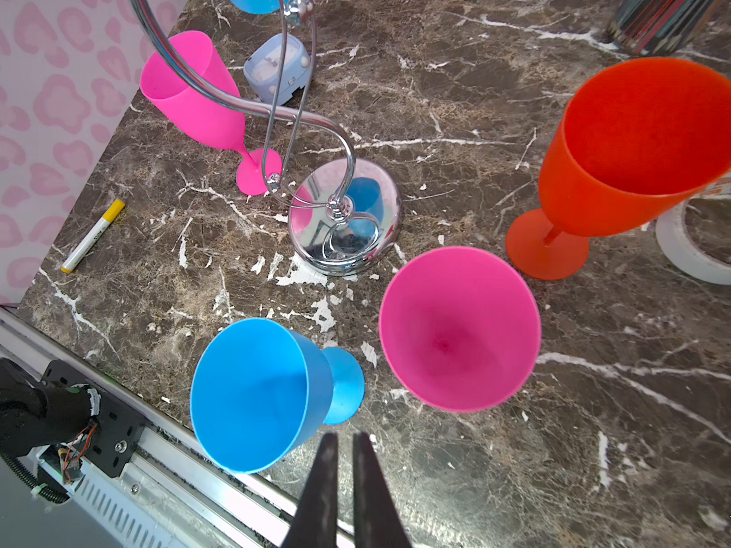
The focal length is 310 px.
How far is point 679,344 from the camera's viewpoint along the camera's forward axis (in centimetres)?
28.9

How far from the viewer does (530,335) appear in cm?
16.8

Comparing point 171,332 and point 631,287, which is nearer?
point 631,287

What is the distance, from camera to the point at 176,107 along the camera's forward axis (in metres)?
0.285

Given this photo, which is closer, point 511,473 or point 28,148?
point 511,473

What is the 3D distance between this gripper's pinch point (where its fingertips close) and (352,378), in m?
0.238

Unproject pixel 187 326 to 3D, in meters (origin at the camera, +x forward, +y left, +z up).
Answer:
(0.396, 0.241, -0.067)

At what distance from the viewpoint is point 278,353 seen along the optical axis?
251 millimetres

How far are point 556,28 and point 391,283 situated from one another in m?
0.431

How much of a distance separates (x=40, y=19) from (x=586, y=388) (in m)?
0.900

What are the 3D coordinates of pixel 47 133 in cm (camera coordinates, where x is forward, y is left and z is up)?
(50.8, 57.1, 23.7)

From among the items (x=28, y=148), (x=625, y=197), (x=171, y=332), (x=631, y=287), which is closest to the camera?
(x=625, y=197)

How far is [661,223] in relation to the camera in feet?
1.020

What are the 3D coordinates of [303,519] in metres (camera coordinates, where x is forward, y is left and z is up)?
(0.062, 0.013, -0.047)

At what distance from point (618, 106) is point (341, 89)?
13.79 inches

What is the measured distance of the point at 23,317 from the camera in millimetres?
466

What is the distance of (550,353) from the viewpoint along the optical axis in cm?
30.7

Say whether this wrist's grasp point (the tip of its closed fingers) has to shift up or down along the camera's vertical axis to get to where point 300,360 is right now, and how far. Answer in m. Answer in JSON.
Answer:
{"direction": "down", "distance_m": 0.021}

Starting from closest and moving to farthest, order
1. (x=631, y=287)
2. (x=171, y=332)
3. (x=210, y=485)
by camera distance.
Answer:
(x=631, y=287)
(x=210, y=485)
(x=171, y=332)

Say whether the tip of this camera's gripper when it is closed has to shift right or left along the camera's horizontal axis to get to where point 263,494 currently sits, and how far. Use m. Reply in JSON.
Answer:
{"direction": "left", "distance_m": 0.101}

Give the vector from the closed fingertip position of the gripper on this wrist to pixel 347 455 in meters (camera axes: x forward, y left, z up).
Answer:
(0.221, 0.011, -0.123)

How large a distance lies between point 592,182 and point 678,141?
3.24 inches

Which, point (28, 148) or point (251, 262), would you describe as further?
point (28, 148)

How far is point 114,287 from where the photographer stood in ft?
1.446

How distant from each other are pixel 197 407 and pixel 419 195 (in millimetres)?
308

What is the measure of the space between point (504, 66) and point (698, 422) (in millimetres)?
397

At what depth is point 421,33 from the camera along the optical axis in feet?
1.484
